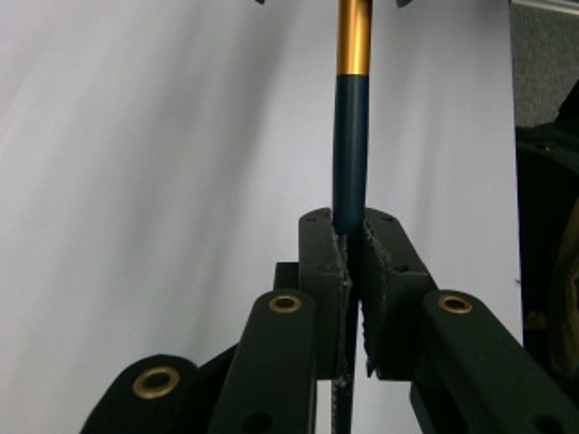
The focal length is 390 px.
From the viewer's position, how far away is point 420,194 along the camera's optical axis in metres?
0.21

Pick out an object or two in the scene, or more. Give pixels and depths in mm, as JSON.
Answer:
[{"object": "paintbrush", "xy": [353, 152], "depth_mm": 93}]

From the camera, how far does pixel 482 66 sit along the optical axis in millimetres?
237

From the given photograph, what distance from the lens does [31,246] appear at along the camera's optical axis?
0.20m

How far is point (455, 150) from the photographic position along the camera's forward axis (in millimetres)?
216

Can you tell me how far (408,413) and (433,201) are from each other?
10.4 centimetres

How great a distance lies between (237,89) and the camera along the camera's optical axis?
228 mm

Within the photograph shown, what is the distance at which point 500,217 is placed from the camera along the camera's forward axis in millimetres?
202

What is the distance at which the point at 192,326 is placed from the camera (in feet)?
0.60

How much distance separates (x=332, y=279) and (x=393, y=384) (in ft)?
0.41

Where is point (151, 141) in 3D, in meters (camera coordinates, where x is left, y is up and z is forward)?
(0.074, 0.041, 0.216)

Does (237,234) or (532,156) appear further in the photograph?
(532,156)

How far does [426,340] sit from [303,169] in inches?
6.00

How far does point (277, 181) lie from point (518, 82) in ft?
3.64

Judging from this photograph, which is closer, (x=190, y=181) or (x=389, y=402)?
(x=389, y=402)

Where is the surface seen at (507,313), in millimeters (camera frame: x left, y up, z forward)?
(-106, -47, 184)

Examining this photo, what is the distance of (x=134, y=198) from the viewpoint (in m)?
0.20

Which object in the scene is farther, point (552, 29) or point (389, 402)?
point (552, 29)
